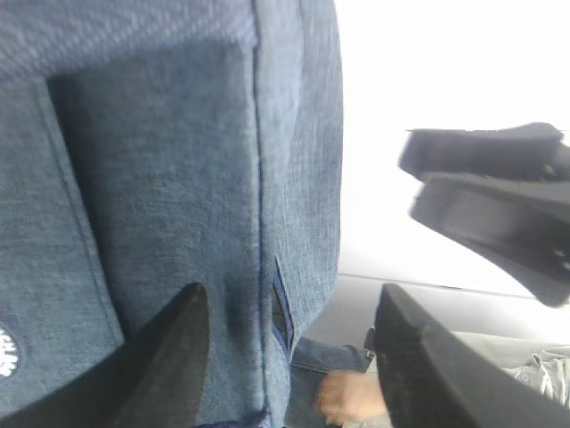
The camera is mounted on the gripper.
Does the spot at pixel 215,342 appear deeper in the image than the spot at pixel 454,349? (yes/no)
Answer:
Yes.
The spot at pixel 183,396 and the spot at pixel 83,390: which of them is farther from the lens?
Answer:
The spot at pixel 183,396.
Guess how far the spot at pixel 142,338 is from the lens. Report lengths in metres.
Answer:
0.088 m.
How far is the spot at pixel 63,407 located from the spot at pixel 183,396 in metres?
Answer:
0.033 m.
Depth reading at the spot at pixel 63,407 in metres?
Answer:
0.066 m.
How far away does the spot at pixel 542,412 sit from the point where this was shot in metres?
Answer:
0.064 m.
